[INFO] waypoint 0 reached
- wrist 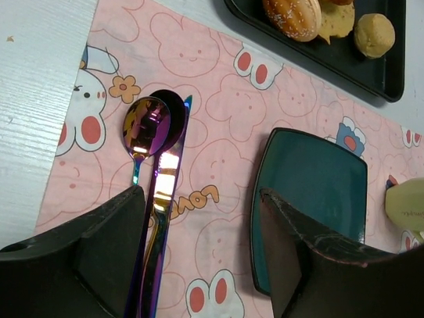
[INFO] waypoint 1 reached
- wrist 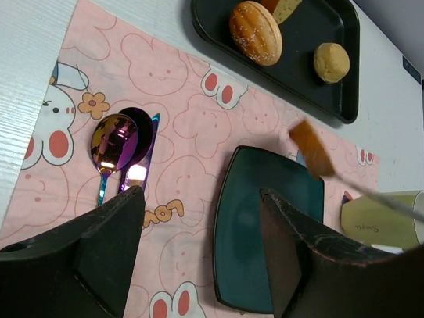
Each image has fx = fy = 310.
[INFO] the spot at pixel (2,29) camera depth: 0.241 m
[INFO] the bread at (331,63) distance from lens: 0.467 m
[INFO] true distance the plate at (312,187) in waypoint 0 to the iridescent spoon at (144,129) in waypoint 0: 0.210 m
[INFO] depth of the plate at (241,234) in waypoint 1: 0.339 m
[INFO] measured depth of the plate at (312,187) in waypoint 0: 0.355 m
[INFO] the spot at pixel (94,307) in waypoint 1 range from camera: 0.088 m
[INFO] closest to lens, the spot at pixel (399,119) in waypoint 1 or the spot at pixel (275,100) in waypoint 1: The spot at pixel (275,100) in waypoint 1
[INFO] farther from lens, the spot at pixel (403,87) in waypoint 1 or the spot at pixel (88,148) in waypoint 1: The spot at pixel (403,87) in waypoint 1
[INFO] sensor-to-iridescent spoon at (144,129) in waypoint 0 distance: 0.244 m
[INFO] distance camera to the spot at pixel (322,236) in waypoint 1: 0.085 m
